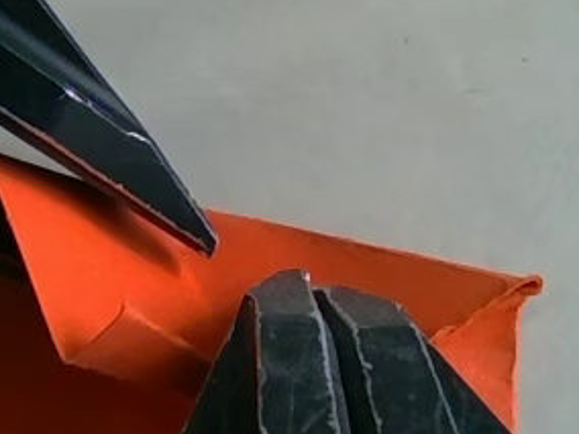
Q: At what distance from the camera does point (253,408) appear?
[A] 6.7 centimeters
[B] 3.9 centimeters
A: [A] 6.7 centimeters
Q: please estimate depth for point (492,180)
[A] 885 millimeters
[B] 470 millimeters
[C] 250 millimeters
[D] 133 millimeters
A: [D] 133 millimeters
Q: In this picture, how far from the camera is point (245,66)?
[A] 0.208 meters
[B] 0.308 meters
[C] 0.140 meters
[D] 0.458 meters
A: [C] 0.140 meters
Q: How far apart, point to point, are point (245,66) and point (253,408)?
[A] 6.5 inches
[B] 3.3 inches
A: [B] 3.3 inches
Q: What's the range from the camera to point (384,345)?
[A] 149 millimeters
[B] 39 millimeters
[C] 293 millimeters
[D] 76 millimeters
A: [D] 76 millimeters
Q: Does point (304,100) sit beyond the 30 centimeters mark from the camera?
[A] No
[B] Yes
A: [A] No
